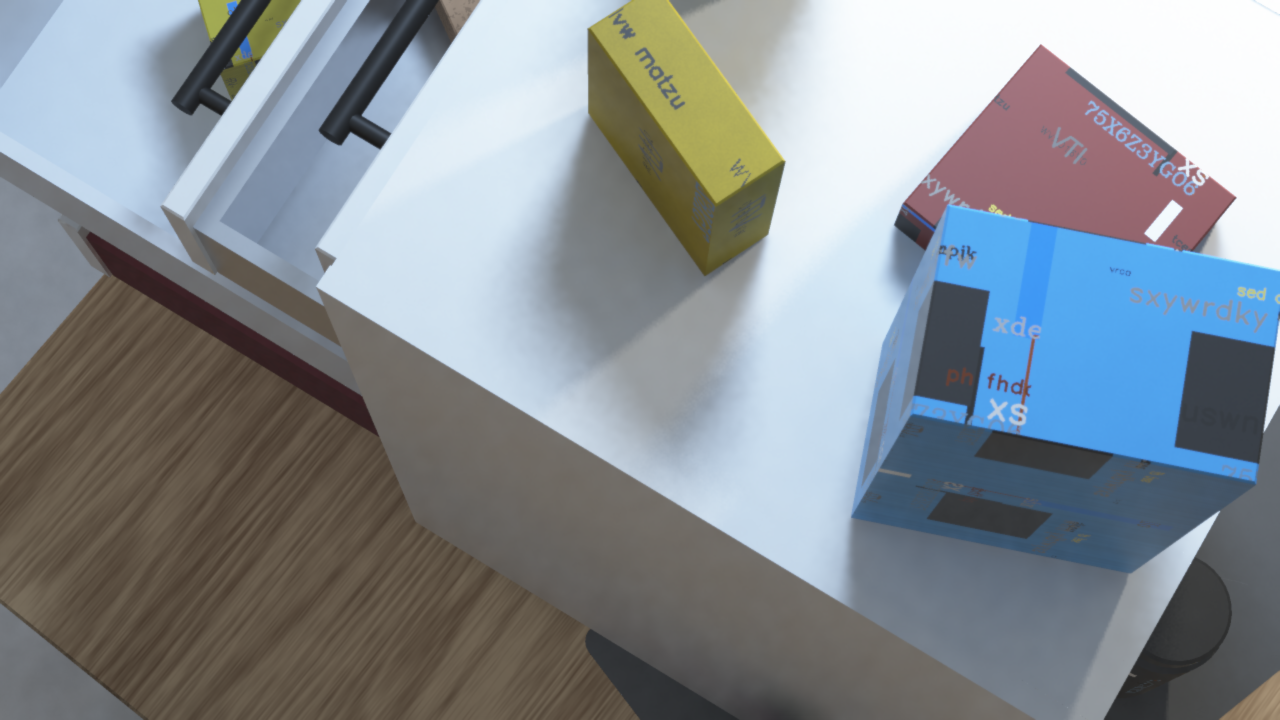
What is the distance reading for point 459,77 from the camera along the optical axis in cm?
90.9

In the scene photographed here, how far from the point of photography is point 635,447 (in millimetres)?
878

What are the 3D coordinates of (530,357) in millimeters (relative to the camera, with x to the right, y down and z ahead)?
(-39, -1, 885)

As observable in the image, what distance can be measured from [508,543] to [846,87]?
401mm

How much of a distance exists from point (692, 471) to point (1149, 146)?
0.20m

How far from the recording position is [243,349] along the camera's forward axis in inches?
49.92

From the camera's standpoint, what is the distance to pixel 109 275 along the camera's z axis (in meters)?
1.29

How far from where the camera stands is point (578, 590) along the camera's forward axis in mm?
1243

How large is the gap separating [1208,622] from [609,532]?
36.5 cm

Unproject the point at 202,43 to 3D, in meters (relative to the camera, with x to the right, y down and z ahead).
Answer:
(-0.217, -0.157, 1.219)

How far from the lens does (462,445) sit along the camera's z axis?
103.0 centimetres

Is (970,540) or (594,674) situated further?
(594,674)

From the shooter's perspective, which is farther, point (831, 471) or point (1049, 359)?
point (831, 471)

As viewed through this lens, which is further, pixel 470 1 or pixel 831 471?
pixel 470 1

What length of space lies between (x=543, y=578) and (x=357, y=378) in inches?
11.10

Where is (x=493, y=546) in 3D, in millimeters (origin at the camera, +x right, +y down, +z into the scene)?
(-76, 97, 1277)

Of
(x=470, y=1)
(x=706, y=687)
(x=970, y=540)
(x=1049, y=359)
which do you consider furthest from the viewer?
(x=706, y=687)

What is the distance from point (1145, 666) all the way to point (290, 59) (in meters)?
0.53

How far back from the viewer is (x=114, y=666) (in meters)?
1.35

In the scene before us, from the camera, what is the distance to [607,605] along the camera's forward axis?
1232 mm

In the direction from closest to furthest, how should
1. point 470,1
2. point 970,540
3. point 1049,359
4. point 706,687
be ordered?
1. point 1049,359
2. point 970,540
3. point 470,1
4. point 706,687

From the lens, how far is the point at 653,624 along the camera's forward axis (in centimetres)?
119.9

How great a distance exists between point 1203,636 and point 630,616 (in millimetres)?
285
